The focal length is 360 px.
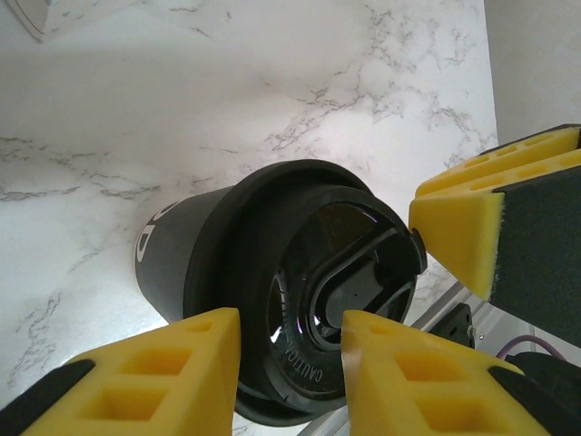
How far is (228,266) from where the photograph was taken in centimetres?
10.2

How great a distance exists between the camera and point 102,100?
0.175 m

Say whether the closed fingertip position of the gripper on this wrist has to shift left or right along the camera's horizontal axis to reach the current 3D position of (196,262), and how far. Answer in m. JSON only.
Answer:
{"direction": "left", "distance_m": 0.027}

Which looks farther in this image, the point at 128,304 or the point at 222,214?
the point at 128,304

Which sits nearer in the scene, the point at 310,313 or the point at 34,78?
the point at 310,313

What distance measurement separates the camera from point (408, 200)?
1.127 ft

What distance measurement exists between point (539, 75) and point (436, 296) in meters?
0.332

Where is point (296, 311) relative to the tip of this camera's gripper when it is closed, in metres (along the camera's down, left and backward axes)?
(-0.003, -0.001, -0.006)

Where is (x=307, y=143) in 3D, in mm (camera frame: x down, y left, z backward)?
(-54, -13, -261)

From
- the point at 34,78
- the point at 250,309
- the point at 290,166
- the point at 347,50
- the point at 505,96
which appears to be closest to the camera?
the point at 250,309

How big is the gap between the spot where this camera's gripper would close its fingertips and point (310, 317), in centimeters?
0.9

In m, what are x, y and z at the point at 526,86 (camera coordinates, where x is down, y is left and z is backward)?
(-0.177, -0.324, -0.481)

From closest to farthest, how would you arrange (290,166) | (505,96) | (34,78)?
(290,166)
(34,78)
(505,96)

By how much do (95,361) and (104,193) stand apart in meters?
0.133

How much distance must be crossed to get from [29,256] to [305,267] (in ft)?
0.443

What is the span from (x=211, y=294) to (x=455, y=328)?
1.237 ft

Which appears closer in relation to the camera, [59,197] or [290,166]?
[290,166]

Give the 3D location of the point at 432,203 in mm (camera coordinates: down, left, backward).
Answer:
(-4, -50, -123)

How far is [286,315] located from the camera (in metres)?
0.100

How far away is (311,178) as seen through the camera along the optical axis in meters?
0.123

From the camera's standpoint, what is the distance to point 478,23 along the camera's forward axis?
421mm

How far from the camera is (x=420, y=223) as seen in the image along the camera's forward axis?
0.426ft

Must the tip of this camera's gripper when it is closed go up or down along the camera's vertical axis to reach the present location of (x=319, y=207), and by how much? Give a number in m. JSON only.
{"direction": "up", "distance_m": 0.032}

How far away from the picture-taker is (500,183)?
0.114 m

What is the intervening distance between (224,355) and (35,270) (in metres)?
0.132

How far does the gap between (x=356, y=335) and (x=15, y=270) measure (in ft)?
0.519

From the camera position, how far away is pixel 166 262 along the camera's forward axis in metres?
0.133
